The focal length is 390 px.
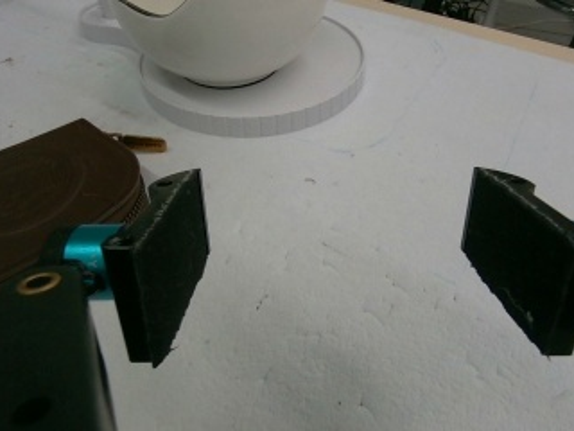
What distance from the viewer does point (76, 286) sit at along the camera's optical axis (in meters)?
0.070

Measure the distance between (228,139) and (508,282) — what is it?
19.1cm

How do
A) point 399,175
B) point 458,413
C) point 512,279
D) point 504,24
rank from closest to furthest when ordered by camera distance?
point 512,279 → point 458,413 → point 399,175 → point 504,24

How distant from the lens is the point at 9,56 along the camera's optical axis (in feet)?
1.058

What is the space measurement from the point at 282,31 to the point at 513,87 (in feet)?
0.594

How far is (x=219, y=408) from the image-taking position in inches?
5.72

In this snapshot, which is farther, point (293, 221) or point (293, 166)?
point (293, 166)

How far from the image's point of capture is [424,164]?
0.228 metres

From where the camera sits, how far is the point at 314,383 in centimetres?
15.0

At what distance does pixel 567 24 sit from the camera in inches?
68.49

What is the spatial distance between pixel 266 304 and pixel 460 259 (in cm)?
9.5

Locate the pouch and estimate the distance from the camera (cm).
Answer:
(9, 216), 17.4 cm

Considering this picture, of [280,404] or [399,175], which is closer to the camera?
[280,404]

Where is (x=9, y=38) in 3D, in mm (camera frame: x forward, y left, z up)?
(344, 238, 152)

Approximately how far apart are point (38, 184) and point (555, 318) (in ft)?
0.680

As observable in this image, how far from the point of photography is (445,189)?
0.214 metres

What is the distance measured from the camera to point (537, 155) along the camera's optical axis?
23.0 centimetres

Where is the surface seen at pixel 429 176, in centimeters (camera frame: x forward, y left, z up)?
(22.1, -8.2, 2.2)
